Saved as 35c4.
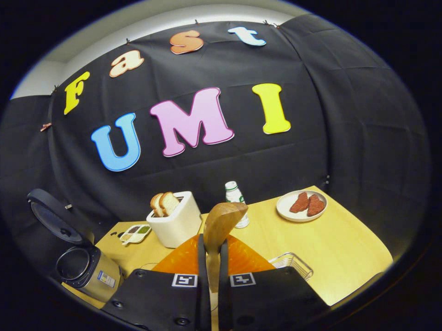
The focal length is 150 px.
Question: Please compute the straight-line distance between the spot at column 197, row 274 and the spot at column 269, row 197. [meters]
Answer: 0.772 m

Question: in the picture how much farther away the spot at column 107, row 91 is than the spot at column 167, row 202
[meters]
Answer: 0.098 m

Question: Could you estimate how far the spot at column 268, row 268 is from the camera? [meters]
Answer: 0.070 m

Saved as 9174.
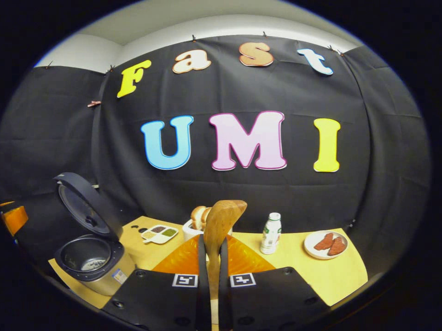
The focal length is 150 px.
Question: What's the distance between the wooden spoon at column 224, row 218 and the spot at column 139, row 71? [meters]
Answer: 1.155 m

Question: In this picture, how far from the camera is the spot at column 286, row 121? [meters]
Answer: 0.631 m

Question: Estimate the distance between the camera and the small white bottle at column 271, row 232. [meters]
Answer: 0.437 m

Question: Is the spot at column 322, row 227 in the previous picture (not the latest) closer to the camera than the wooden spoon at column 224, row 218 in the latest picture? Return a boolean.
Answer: False

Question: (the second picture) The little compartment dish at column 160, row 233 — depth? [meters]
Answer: 0.599 m

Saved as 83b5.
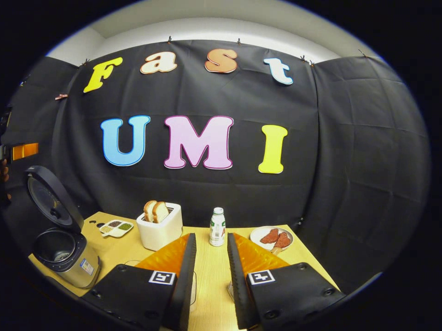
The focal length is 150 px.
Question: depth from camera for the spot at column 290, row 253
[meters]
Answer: 0.454 m

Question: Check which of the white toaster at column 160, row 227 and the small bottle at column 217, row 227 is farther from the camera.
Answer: The small bottle

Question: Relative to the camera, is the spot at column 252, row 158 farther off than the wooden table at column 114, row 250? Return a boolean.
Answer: True

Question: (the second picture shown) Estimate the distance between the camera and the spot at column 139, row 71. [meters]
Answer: 0.703 m

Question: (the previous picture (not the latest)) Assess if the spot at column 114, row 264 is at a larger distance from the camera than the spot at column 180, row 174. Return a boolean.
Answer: False

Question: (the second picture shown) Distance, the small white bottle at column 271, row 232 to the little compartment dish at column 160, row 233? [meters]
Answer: 0.511 m

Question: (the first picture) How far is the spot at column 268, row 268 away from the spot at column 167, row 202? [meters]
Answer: 0.449 m

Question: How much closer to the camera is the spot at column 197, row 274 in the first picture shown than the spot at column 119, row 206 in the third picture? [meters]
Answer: 0.635 m

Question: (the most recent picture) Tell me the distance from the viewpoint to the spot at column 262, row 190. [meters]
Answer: 0.814 m

